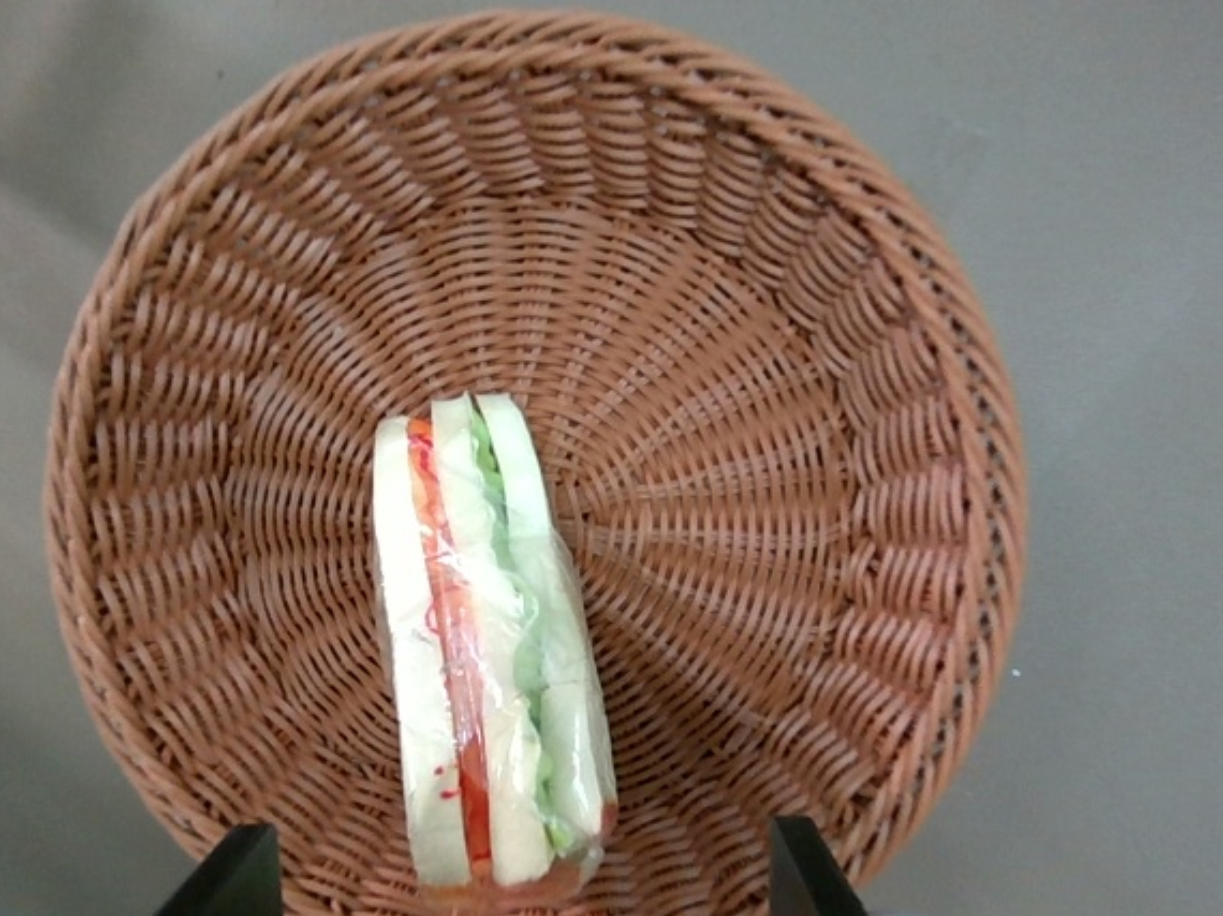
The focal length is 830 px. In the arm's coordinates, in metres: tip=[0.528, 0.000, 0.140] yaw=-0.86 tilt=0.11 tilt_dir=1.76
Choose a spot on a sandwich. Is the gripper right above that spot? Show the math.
Sandwich: pixel (483, 663)
Where the gripper would land: (543, 731)
Gap right in the picture ≈ -0.016 m
Gap up in the picture ≈ 0.014 m
Picture right, in the arm's axes = (cos(yaw), sin(yaw)) = (cos(-0.86), sin(-0.86)) = (0.652, -0.758)
Picture up, in the arm's axes = (-sin(yaw), cos(yaw)) = (0.758, 0.652)
Move = gap right · picture right + gap up · picture up = -0.016 · (0.652, -0.758) + 0.014 · (0.758, 0.652) = (0.000, 0.021) m
Target = tip + move = (0.528, 0.000) + (0.000, 0.021) = (0.528, 0.021) m
Length of the move = √(0.000² + 0.021²) = 0.021 m
Lined up (within 0.02 m)? 0.021 ≥ 0.02, so no
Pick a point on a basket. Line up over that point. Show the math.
Basket: pixel (790, 430)
Where the gripper would land: (543, 731)
Gap right in the picture ≈ 0.071 m
Gap up in the picture ≈ 0.071 m
Picture right, in the arm's axes = (cos(yaw), sin(yaw)) = (cos(-0.86), sin(-0.86)) = (0.652, -0.758)
Picture up, in the arm's axes = (-sin(yaw), cos(yaw)) = (0.758, 0.652)
Move = gap right · picture right + gap up · picture up = 0.071 · (0.652, -0.758) + 0.071 · (0.758, 0.652) = (0.100, -0.008) m
Target = tip + move = (0.528, 0.000) + (0.100, -0.008) = (0.628, -0.008) m
Length of the move = √(0.100² + (-0.008)²) = 0.100 m
Lined up before moving (within 0.02 m)? 0.100 ≥ 0.02, so no
